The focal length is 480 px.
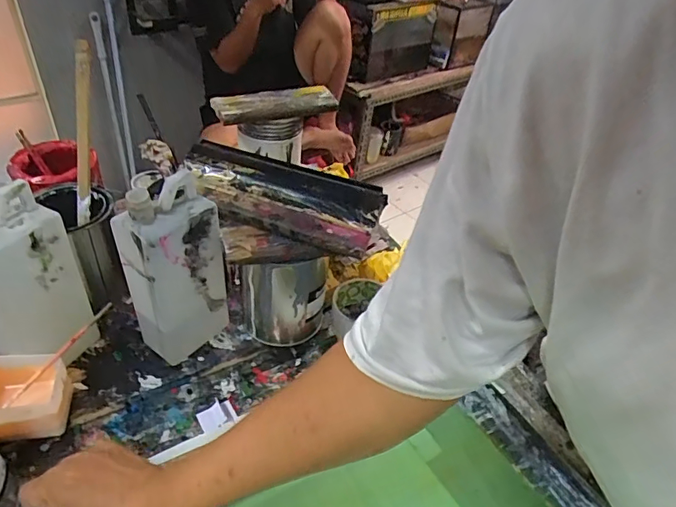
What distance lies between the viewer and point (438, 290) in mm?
306

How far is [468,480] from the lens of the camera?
51.4 centimetres

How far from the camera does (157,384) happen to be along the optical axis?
0.55 metres

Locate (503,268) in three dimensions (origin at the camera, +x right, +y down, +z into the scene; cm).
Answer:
(9.8, 0.9, 29.0)

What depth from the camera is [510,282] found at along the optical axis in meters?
0.30

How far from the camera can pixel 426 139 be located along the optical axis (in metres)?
2.78

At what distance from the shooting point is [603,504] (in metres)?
0.48

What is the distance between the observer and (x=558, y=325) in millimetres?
290

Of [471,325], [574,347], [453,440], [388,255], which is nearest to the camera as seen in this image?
[574,347]

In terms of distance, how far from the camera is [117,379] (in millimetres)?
546

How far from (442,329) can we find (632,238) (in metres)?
0.12

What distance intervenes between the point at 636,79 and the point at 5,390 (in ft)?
2.02

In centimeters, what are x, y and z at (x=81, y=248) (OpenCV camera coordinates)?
(-30.6, -0.5, 54.8)

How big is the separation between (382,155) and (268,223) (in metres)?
2.12

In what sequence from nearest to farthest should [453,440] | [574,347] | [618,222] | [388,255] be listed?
[618,222], [574,347], [453,440], [388,255]

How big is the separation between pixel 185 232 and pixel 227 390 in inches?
8.17

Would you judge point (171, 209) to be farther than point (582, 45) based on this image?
Yes

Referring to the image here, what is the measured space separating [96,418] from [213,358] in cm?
14.4

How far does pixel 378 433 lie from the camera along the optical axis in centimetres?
37.3

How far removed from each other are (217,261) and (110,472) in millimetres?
243

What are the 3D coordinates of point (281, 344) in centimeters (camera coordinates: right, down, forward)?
(-7.4, 11.8, 61.2)

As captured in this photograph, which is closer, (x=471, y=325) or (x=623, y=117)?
(x=623, y=117)

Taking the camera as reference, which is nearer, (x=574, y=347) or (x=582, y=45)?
(x=582, y=45)
